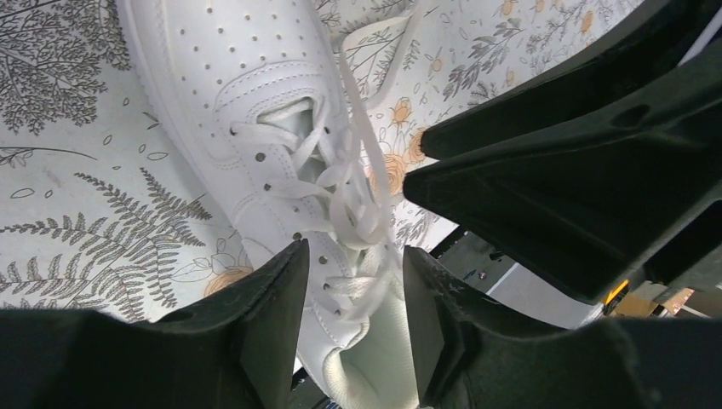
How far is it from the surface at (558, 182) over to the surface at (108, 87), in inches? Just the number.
7.9

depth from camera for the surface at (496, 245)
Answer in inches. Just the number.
5.5

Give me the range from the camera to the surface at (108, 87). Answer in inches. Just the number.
6.9

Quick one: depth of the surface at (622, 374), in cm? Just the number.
3.2

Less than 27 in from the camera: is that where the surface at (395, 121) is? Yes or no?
Yes.

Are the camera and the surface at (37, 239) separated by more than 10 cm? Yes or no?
Yes.

